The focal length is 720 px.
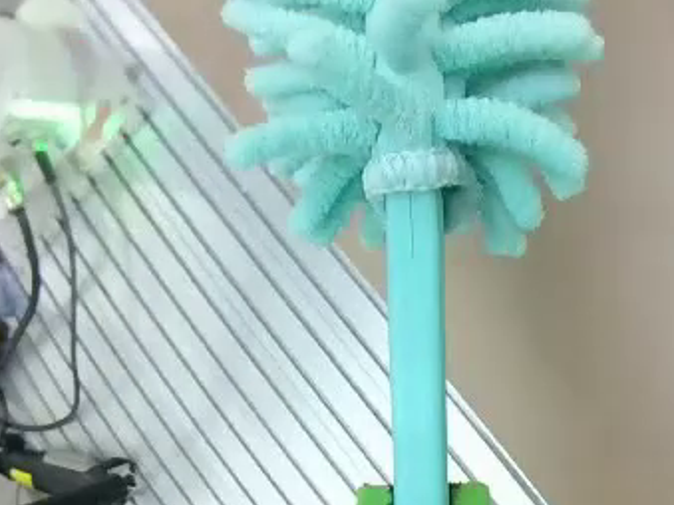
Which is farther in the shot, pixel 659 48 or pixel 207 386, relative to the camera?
pixel 207 386

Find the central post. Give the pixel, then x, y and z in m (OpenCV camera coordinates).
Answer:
[414, 32], at (0.011, -0.034, 0.107)

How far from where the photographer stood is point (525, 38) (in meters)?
0.110

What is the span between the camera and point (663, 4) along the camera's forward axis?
1.201 ft

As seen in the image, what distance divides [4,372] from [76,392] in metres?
0.127

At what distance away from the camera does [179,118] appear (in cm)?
66.3

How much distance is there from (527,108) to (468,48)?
0.051ft

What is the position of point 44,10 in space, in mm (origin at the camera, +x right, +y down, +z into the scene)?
(-323, -271, 727)

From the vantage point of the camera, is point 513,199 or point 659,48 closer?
point 513,199

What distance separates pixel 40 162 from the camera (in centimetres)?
67.7

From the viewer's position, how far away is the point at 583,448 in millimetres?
374

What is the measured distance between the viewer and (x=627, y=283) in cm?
36.9

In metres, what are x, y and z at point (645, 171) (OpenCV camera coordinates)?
(0.166, -0.047, 0.368)

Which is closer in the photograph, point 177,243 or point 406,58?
point 406,58

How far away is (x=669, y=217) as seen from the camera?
36.1 centimetres

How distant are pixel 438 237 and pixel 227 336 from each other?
52.7 centimetres

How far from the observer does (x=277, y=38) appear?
11.9 cm

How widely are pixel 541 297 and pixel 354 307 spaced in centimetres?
21.9
